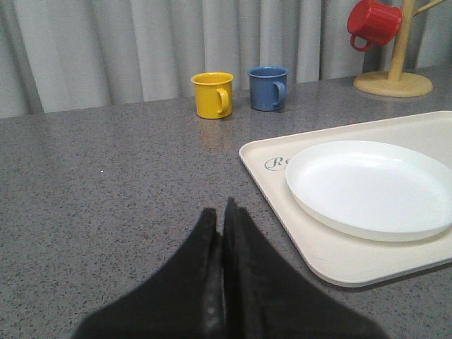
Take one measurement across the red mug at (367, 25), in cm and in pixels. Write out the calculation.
Real size ≈ 9.3 cm
Opposite edges: (348, 19), (394, 34)
Apparent size = √((394 − 348)² + (34 − 19)²) = 48 px
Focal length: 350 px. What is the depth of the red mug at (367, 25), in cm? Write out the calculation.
Distance = focal length × real size ÷ apparent size = 350 × 9.3 ÷ 48 = 67.8 cm
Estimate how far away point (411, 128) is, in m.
0.55
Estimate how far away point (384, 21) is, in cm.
63.6
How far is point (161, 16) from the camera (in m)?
0.68
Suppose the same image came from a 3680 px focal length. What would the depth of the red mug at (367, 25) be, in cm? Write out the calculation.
Distance = focal length × real size ÷ apparent size = 3680 × 9.3 ÷ 48 = 713.0 cm
